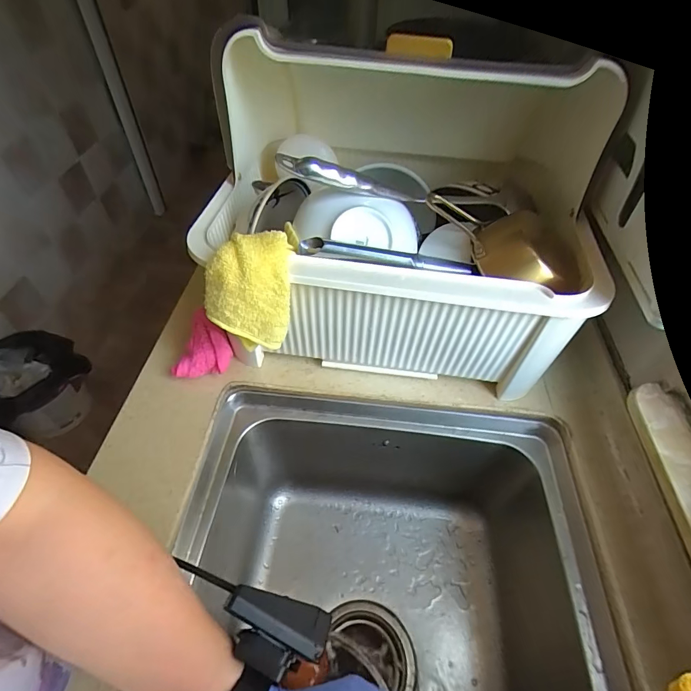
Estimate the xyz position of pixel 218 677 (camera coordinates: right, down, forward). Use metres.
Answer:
(-0.075, 0.195, 0.232)

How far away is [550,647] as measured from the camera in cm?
49.2

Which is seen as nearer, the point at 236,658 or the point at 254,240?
the point at 236,658

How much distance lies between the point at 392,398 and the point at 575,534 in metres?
0.242

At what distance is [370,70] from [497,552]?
628 mm

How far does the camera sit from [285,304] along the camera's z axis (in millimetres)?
382

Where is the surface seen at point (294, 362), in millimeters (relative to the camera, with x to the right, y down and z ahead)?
(-67, 22, 523)

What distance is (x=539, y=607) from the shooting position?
0.523m

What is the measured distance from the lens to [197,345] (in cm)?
48.6

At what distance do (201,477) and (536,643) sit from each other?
46.9 centimetres

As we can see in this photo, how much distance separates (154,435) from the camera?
0.463m

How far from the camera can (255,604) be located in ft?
0.838

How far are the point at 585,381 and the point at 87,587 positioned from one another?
1.923 ft

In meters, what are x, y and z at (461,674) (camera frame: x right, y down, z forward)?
(0.149, 0.423, 0.508)

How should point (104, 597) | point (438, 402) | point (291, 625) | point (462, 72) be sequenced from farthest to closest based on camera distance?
1. point (438, 402)
2. point (462, 72)
3. point (291, 625)
4. point (104, 597)

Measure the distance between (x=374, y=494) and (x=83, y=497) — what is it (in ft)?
1.543

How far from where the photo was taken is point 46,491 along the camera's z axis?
0.744 ft

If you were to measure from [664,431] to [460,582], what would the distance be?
1.154 ft

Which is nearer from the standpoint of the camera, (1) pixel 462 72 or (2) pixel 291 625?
(2) pixel 291 625

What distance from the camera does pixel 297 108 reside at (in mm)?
477

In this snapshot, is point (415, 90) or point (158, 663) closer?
point (158, 663)

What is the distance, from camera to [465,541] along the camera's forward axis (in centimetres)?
60.4

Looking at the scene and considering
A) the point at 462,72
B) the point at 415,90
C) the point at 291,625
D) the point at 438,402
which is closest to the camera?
the point at 291,625
